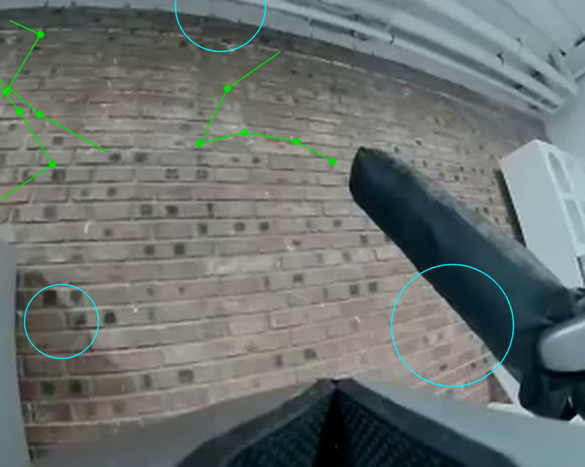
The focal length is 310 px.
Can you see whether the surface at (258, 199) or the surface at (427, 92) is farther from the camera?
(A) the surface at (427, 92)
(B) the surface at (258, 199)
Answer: A
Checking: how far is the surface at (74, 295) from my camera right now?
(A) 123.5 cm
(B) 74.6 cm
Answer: B
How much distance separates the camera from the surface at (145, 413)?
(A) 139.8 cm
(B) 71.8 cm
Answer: B
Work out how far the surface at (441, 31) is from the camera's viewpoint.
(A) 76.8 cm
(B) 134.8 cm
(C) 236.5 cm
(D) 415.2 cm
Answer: B
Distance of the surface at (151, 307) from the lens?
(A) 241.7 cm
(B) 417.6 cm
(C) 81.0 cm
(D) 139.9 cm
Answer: C
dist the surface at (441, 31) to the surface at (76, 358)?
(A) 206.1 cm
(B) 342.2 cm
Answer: A
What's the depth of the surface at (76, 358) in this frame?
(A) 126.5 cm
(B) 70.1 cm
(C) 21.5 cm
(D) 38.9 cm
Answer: B
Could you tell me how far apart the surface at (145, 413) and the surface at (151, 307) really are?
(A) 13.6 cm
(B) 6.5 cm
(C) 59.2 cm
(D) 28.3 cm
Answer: D
